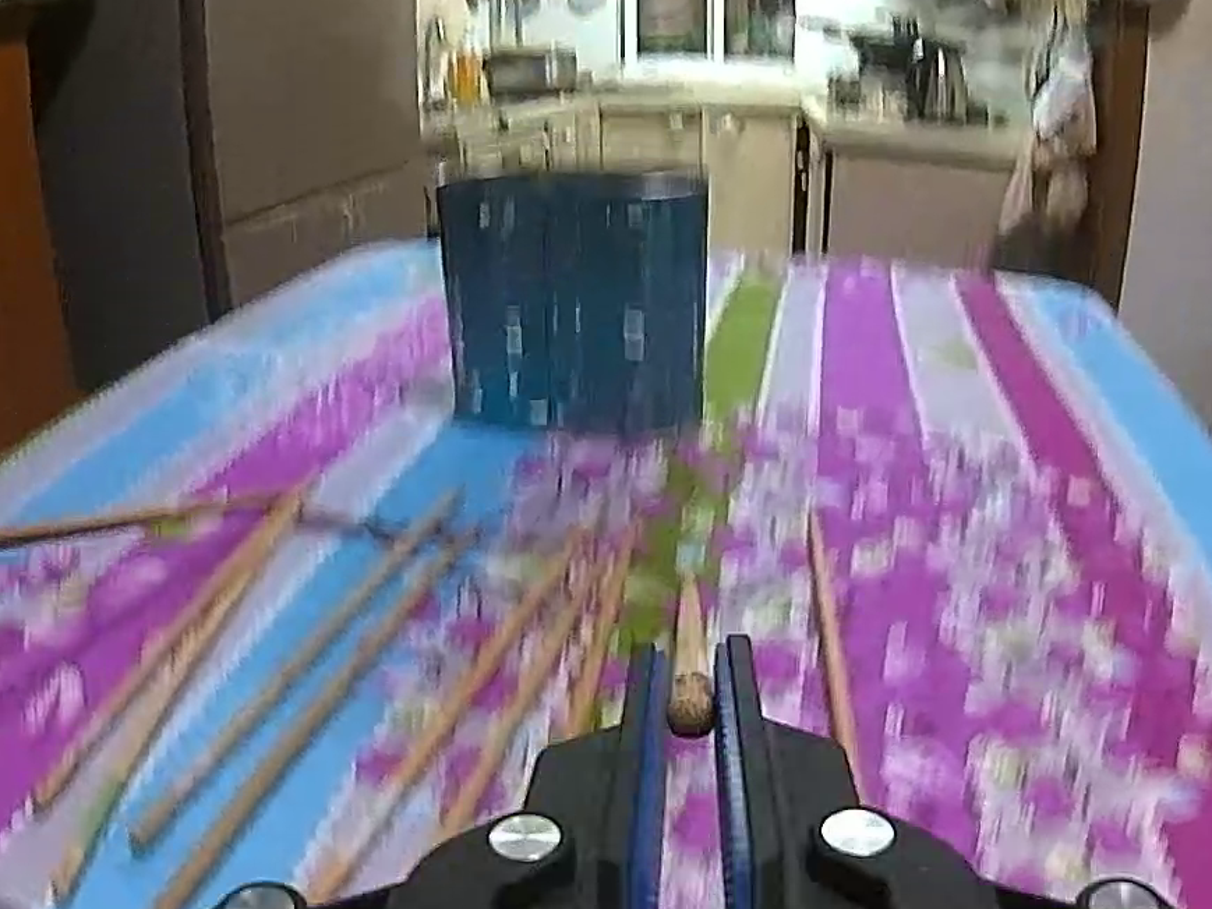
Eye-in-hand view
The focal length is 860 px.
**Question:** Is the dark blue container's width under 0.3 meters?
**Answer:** yep

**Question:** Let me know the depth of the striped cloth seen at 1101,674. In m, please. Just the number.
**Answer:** 0.293

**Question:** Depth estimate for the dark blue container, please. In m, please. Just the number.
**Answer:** 0.424

